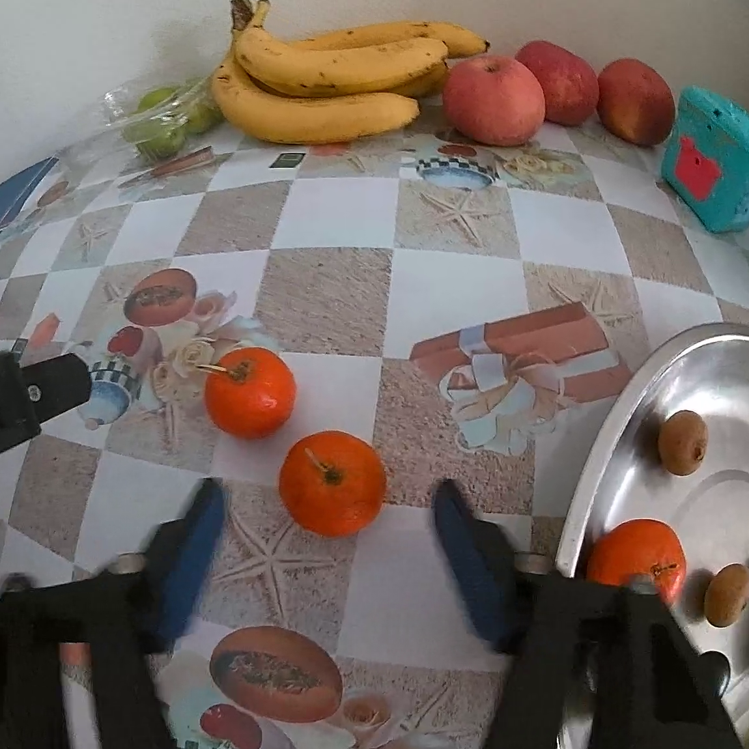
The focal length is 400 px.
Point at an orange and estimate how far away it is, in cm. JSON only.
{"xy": [332, 475], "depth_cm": 12.5}
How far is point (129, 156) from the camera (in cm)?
32.6
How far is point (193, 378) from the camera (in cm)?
18.6
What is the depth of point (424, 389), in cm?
16.0
